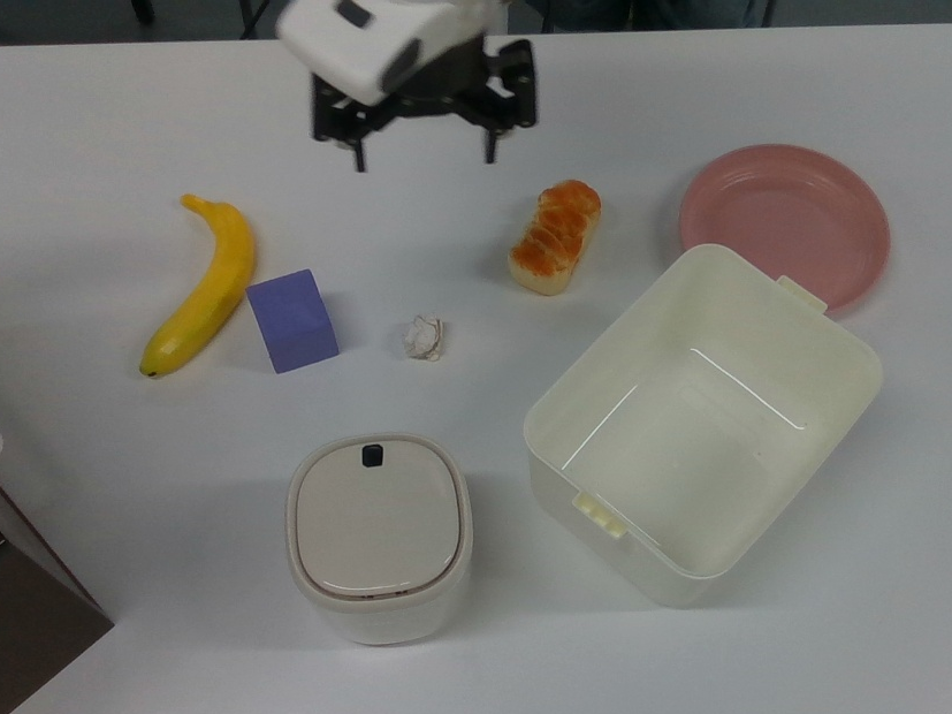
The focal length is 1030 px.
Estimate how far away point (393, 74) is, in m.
0.550
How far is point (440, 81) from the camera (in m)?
0.609
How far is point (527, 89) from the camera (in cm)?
66.5
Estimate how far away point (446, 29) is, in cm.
55.2
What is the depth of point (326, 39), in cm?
53.4
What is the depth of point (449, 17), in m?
0.545
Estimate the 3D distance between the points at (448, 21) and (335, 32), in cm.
6.0
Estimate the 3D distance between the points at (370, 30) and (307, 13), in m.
0.035
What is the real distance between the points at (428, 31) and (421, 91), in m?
0.072
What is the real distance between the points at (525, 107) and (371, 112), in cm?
10.2
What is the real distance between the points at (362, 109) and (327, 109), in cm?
2.7
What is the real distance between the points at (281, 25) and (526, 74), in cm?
17.1
